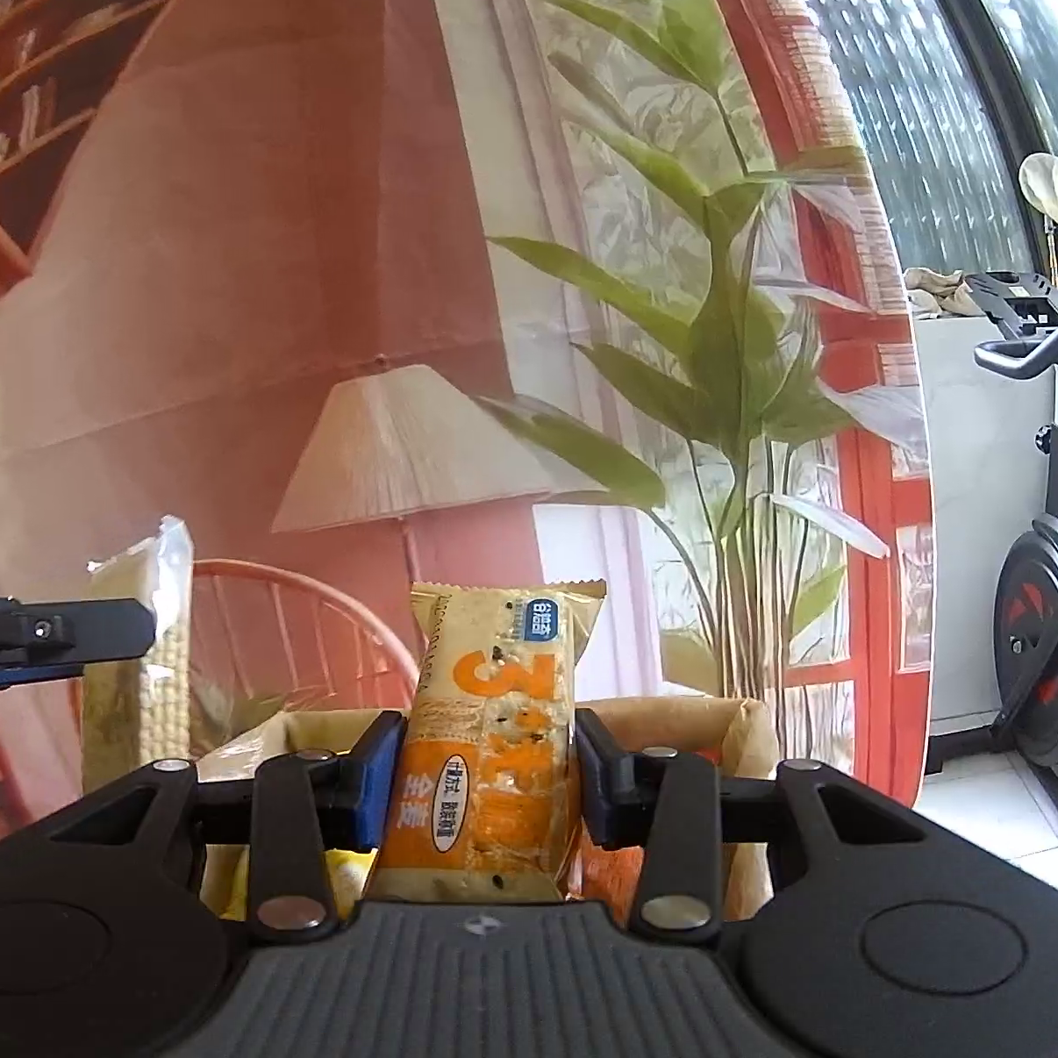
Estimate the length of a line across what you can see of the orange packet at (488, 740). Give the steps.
Actual span ≈ 3.1 cm
Edge pixels: (407, 732), (572, 749)
Apparent span = √((572 - 407)² + (749 - 732)²) = 166 px
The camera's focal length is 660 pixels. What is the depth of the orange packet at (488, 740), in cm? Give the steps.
Distance = focal length · actual span / apparent span = 660 · 3.1 / 166 = 12.3 cm
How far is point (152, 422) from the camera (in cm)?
52.9
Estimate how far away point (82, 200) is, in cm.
48.5
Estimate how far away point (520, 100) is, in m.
0.462
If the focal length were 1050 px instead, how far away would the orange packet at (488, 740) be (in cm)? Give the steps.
Distance = focal length · actual span / apparent span = 1050 · 3.1 / 166 = 19.6 cm
